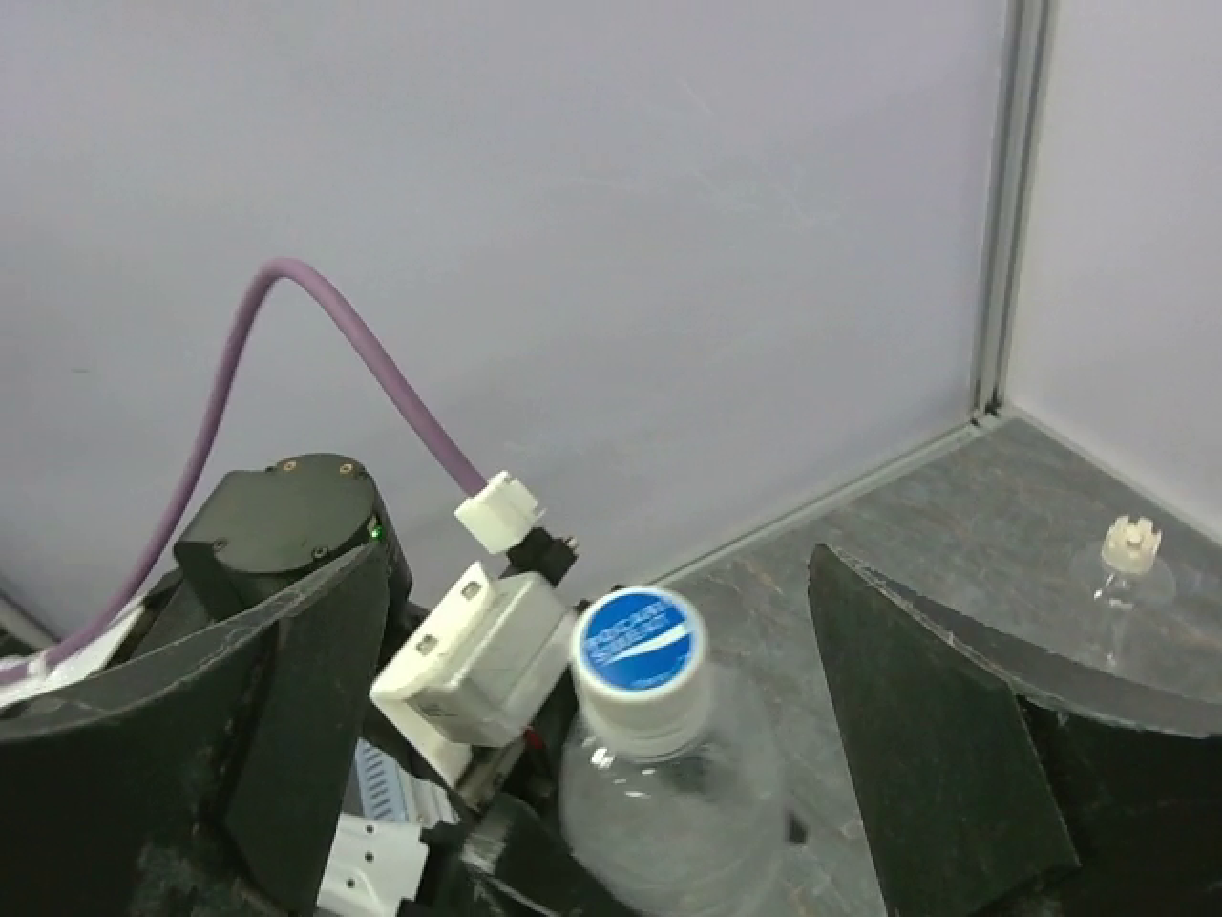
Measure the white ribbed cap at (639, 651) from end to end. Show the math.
Real size ≈ 3.9 cm
Endpoints: (633, 589), (649, 756)
Size in pixels = sqrt((649 - 633)^2 + (756 - 589)^2) = 168 px
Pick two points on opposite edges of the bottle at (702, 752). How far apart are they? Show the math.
Real size ≈ 5.5 cm
Endpoints: (564, 752), (778, 752)
Size in pixels = 778 - 564 = 214 px
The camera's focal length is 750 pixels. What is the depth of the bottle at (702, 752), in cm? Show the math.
Depth = focal length * real size / size in pixels = 750 * 5.5 / 214 = 19.3 cm
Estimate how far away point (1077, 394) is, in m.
0.828
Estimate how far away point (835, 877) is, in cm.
57.6
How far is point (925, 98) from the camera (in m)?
0.693
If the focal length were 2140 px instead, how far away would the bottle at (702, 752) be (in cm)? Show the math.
Depth = focal length * real size / size in pixels = 2140 * 5.5 / 214 = 55.0 cm
